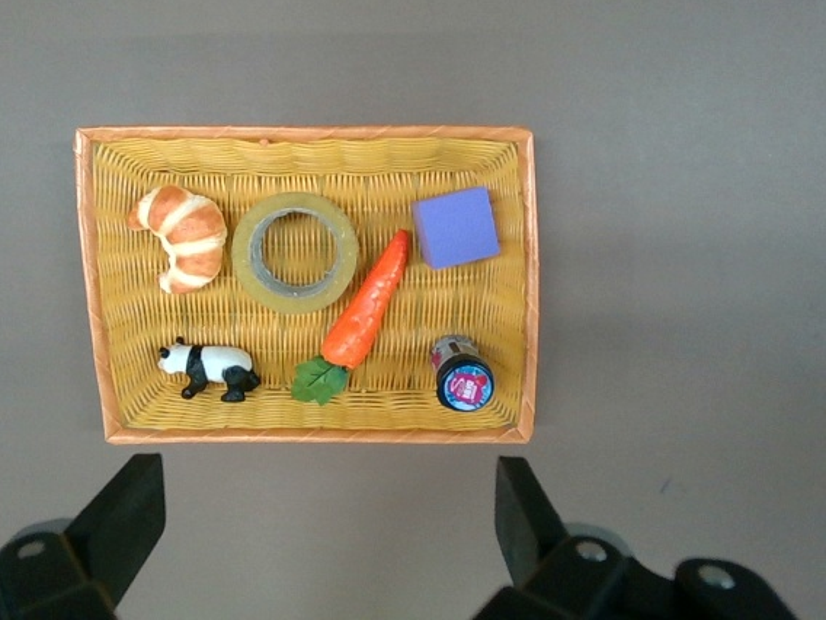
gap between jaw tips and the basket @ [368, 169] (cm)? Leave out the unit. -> 40.4
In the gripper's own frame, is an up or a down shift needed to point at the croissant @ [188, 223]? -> up
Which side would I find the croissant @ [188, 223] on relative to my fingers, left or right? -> left
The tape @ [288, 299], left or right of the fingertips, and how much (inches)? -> left: 2.3
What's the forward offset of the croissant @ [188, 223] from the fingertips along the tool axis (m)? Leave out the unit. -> 0.342
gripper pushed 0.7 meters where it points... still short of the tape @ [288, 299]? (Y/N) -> N
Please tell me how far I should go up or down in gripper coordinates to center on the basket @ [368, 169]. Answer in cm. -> up: 13.1
